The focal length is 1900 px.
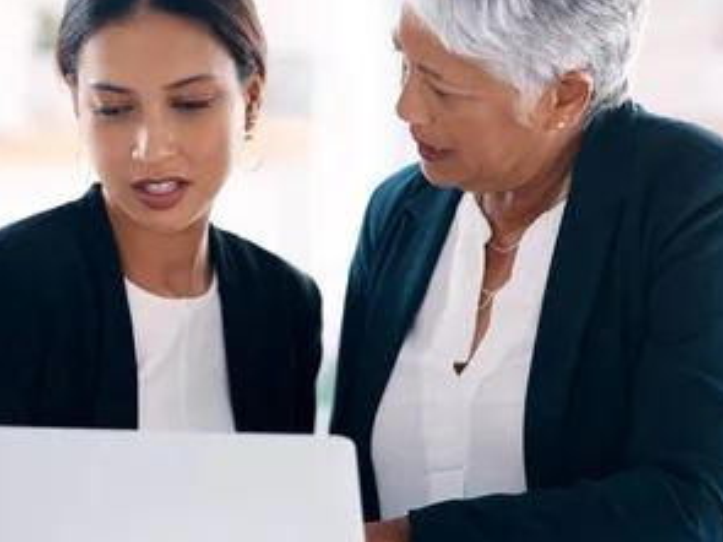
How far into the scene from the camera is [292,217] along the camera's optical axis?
168 inches

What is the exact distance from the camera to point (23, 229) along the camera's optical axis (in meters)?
1.79

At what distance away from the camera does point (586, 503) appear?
5.43 ft

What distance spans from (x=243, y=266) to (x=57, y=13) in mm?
2222

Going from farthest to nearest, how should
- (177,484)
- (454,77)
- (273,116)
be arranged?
1. (273,116)
2. (454,77)
3. (177,484)

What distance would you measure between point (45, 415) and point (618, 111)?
2.03ft

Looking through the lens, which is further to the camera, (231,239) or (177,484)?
(231,239)

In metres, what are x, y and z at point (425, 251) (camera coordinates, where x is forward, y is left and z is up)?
(1.93, -0.06, 0.02)

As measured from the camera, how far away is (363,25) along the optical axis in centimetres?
418

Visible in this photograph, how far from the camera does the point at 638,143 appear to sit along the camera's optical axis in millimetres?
1814

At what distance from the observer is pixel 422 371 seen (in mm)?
1881

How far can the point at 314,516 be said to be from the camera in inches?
59.1

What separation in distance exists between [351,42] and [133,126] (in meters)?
2.41

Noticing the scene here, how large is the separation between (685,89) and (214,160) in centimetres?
199

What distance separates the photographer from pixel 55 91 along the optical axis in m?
4.09

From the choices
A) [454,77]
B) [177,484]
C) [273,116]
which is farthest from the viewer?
[273,116]

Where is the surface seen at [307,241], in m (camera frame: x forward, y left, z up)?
(4.25, 0.12, 0.07)

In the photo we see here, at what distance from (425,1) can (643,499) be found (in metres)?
0.50

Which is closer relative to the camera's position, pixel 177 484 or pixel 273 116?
pixel 177 484

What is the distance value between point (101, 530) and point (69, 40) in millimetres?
533

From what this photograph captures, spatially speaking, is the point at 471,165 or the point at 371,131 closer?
the point at 471,165

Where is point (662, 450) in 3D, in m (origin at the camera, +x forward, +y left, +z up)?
(1.68, -0.27, -0.16)

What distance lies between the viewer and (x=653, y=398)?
1694 mm
